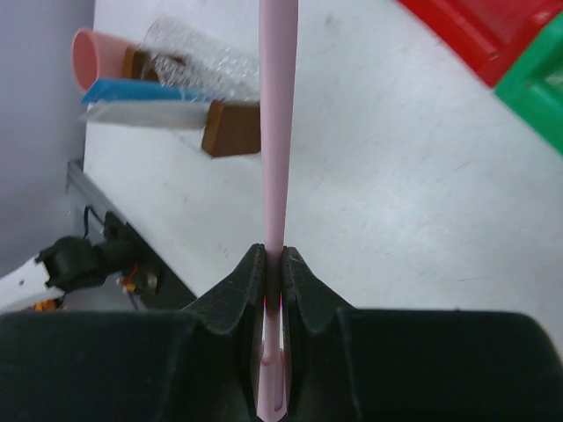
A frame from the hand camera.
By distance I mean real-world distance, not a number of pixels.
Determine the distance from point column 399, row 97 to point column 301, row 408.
About 0.300 m.
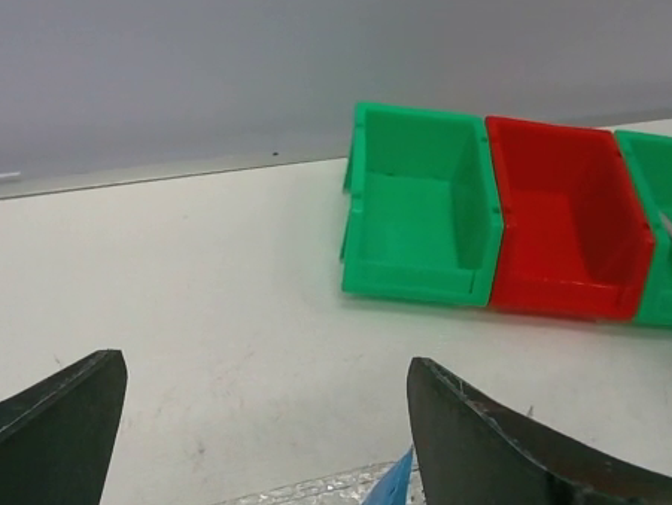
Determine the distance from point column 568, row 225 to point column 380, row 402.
About 0.281 m.
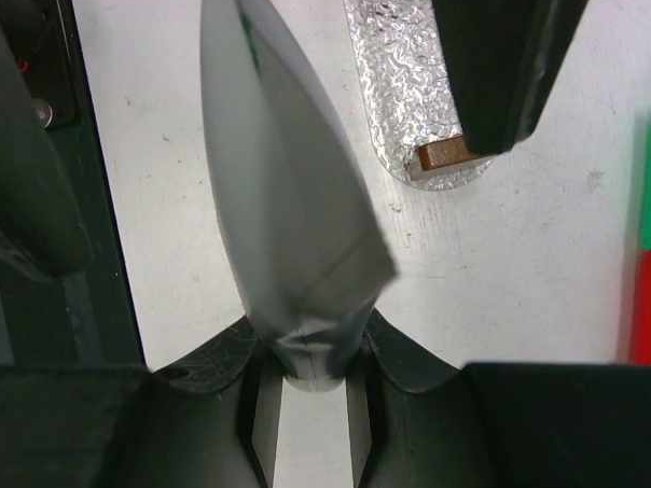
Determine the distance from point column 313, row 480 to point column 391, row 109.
About 0.354 m.
